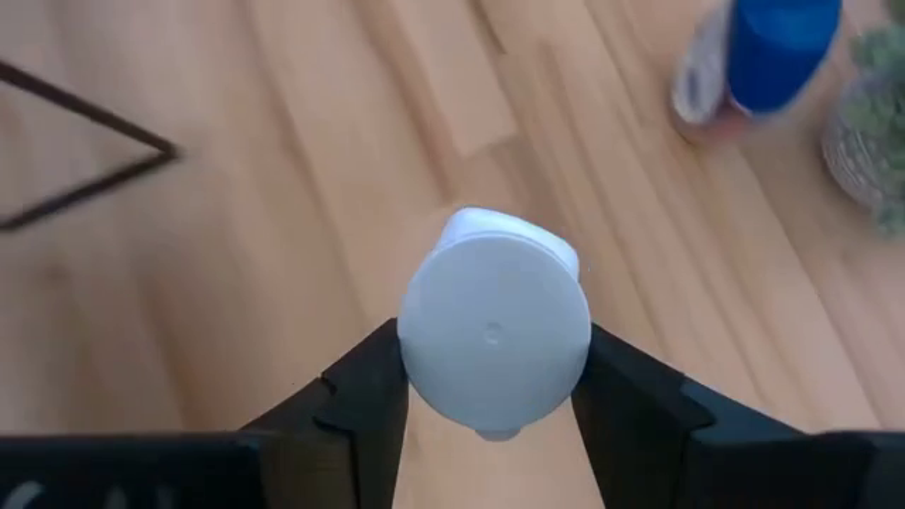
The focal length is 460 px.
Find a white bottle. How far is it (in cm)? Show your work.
Pixel: (495, 317)
Edges: (413, 277), (581, 370)
Apparent span = √((581 - 413)² + (370 - 277)²) = 192 px
Real span ≈ 3.8 cm
Distance = focal length × real span / apparent span = 460 × 3.8 / 192 = 9.1 cm
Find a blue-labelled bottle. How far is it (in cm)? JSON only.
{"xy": [755, 55], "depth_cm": 20.3}
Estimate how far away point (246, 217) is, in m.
0.30
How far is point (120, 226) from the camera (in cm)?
31.2
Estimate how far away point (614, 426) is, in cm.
8.0
